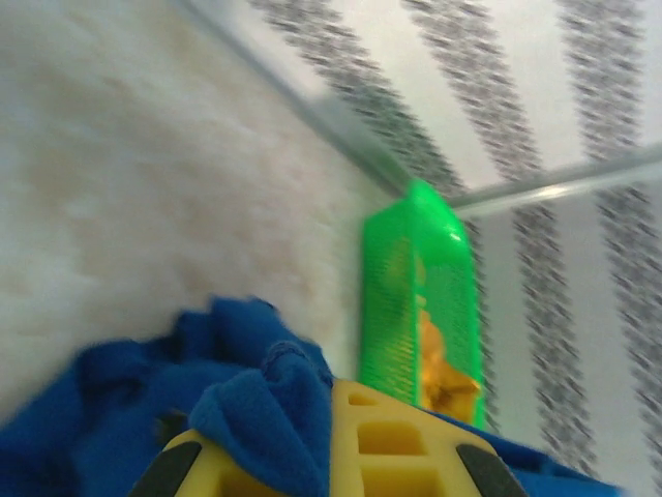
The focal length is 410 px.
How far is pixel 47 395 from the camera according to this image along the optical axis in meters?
0.24

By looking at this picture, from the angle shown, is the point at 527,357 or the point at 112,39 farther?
the point at 527,357

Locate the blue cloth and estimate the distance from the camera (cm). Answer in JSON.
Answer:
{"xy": [254, 410], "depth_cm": 6.8}

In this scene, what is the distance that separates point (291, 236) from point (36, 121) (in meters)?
0.27

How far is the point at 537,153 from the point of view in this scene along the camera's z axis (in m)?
0.67

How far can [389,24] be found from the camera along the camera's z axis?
449mm

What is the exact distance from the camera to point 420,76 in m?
0.52

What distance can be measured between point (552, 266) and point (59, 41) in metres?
0.74

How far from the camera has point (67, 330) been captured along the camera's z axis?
0.26m

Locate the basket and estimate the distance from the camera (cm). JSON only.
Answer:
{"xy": [398, 280], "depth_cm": 52.7}

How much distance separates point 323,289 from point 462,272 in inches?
12.89

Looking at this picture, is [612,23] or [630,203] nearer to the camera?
[612,23]

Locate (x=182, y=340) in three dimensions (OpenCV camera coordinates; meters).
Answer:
(-0.108, 0.067, 0.309)

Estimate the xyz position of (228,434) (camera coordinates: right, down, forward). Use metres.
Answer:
(-0.015, 0.029, 0.064)

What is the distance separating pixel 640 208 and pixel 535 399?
35.3 centimetres

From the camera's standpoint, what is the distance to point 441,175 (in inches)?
29.41

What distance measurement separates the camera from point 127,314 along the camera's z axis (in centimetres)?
30.0

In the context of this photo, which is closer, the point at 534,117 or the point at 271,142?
the point at 271,142

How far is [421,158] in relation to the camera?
0.70 m
